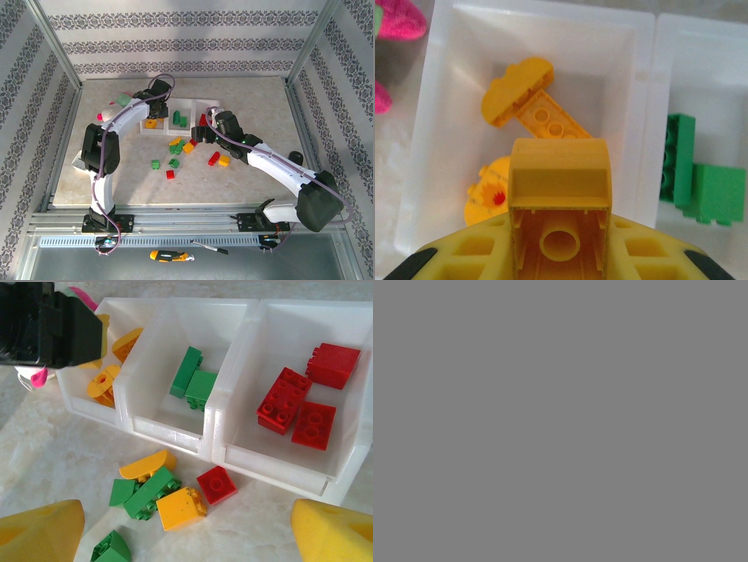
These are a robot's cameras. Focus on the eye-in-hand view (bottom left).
the orange brick at <180, 508> real width: 1.9 inches
width (the small red brick at <217, 485>): 1.3 inches
the yellow curved brick at <148, 464> z distance from camera: 10.4 inches
distance from camera to the orange brick at <180, 508>: 9.2 inches
